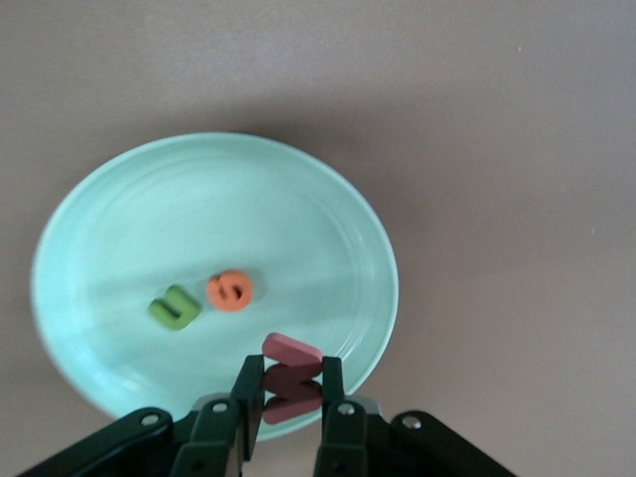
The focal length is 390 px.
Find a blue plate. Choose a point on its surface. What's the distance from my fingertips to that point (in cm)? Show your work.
Where the fingertips would meet: at (295, 380), depth ~ 16.4 cm
Blue plate: at (184, 209), depth ~ 21.5 cm
Forward = object depth - fingertip depth = 21.5 - 16.4 = 5.1 cm
Right of the fingertips ~ -6.6 cm
Down from the fingertips ~ -7.7 cm
Distance = sqrt(forward**2 + right**2 + down**2) = sqrt(5.1**2 + (-6.6)**2 + (-7.7)**2) = 11.4 cm
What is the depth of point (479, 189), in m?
0.24
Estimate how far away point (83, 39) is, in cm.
18.5
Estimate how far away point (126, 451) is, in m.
0.10
